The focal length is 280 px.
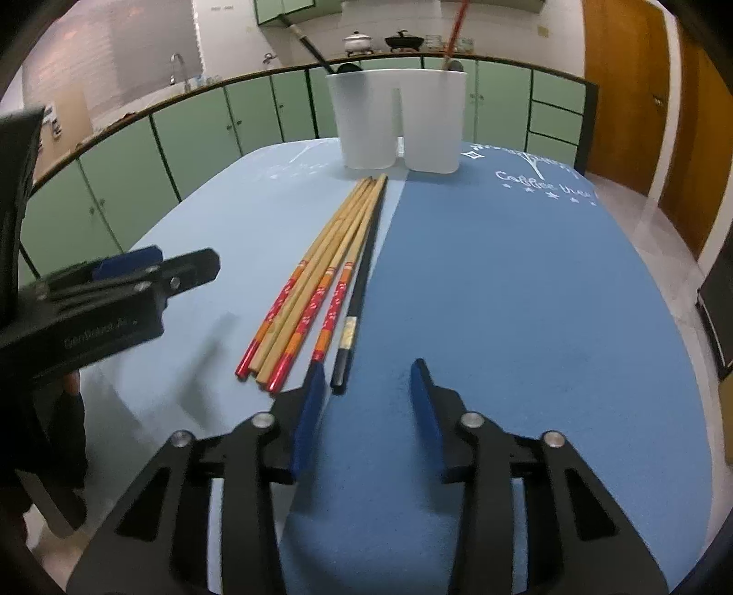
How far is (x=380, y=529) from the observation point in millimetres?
81

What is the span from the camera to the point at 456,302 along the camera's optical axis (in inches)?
6.19

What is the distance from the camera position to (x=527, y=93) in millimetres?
1206

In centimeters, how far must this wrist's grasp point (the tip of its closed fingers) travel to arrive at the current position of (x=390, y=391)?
1.2

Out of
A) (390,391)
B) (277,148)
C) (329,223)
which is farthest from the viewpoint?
(277,148)

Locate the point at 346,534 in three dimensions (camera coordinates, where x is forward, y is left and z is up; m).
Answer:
(0.079, 0.008, -0.090)

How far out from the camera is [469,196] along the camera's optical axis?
24.8cm

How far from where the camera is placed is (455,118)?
0.794ft

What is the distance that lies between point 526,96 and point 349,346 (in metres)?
1.999

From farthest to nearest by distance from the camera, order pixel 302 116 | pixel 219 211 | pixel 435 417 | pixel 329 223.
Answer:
pixel 302 116, pixel 219 211, pixel 329 223, pixel 435 417

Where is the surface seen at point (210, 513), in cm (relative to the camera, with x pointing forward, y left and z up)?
(8.2, 7.0, -9.5)

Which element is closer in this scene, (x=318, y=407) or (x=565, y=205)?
(x=318, y=407)

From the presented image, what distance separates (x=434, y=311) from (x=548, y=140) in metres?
1.996

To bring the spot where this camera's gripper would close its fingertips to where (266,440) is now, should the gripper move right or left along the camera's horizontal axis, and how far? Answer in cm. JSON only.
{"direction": "left", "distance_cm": 3.0}

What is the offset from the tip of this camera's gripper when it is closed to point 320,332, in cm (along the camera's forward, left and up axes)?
(1.6, 2.6, 1.9)

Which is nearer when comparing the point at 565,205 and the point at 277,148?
the point at 565,205

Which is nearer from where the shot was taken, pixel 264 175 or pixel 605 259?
pixel 605 259

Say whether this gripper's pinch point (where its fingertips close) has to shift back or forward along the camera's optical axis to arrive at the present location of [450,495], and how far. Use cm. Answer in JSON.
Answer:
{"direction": "back", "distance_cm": 4.2}

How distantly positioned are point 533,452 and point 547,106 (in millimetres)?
2039

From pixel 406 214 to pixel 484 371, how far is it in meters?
0.150

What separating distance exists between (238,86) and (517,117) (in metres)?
1.786

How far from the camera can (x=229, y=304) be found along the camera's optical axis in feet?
0.564

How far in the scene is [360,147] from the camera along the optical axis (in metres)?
0.292

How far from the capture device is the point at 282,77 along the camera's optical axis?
4.914 ft

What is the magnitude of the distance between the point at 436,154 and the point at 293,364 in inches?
10.47

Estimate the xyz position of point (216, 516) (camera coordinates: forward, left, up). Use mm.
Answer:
(81, 66, -95)

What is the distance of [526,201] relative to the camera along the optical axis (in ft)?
0.786
